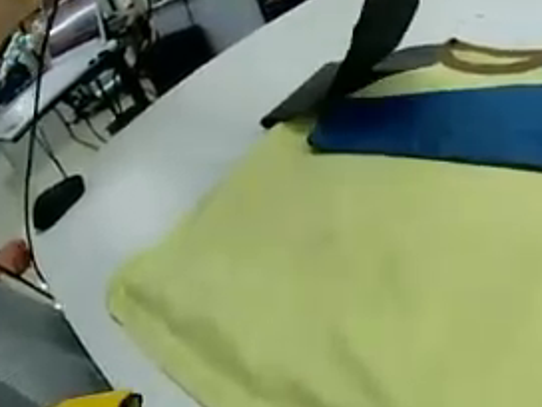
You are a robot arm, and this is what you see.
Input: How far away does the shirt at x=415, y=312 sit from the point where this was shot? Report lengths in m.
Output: 0.208 meters
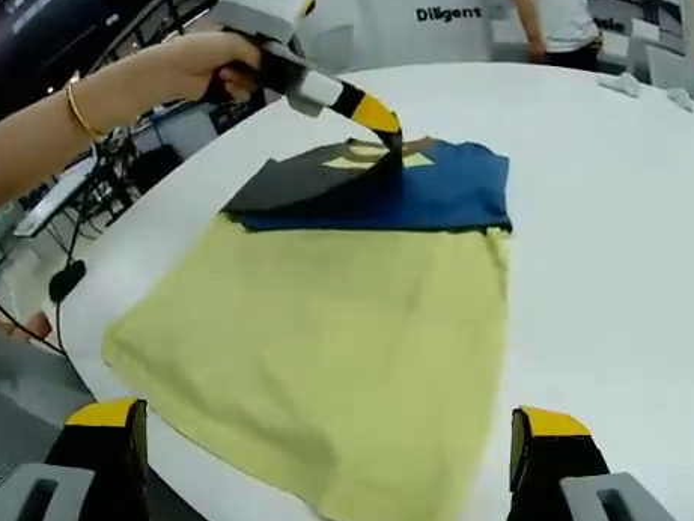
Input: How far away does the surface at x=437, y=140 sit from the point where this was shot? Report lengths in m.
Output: 0.404 meters
